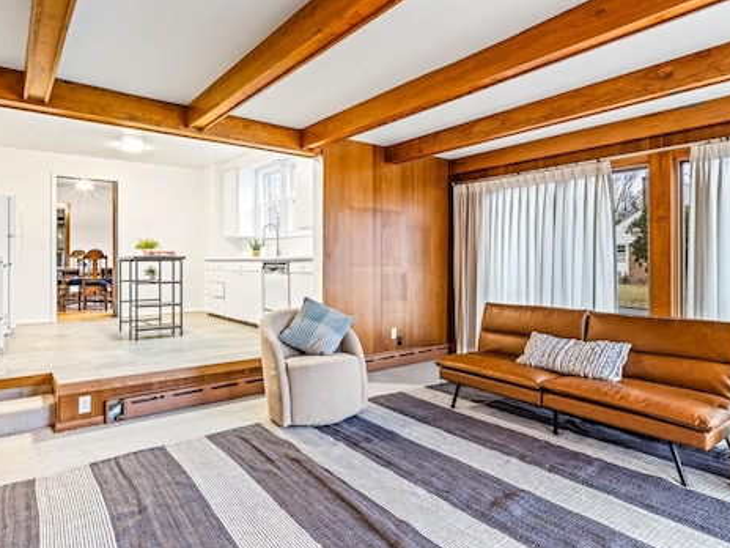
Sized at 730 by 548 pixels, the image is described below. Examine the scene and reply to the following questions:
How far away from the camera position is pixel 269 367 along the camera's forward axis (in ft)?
11.3

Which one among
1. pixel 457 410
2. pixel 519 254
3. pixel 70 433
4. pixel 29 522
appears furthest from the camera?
pixel 519 254

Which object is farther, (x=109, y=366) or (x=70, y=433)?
(x=109, y=366)

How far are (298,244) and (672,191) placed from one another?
13.6ft

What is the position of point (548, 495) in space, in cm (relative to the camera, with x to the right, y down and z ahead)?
(92, 111, 250)

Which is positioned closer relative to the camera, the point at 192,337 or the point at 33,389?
the point at 33,389

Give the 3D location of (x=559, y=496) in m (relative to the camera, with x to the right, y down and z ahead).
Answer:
(0.97, 1.11, 2.48)

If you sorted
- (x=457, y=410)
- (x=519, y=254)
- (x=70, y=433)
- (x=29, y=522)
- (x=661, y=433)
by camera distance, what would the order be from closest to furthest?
(x=29, y=522), (x=661, y=433), (x=70, y=433), (x=457, y=410), (x=519, y=254)

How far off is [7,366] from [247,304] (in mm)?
2817

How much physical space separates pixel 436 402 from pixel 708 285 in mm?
2305

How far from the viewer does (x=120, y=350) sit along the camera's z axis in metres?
4.55

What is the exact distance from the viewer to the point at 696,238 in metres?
3.95

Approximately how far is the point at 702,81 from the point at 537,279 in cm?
251

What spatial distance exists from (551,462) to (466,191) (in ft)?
11.7

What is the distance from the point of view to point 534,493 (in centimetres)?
251

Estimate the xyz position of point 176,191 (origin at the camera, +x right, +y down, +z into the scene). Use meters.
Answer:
(-3.11, -1.37, 7.69)

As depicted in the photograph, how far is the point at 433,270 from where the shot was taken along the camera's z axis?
19.2 ft

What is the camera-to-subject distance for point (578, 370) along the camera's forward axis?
3354mm

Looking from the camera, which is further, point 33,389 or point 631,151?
point 631,151

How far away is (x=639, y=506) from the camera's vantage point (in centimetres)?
241

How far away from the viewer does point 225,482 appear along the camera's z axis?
256cm

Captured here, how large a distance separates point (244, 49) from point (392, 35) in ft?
2.94

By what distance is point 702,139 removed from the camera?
3.88 m
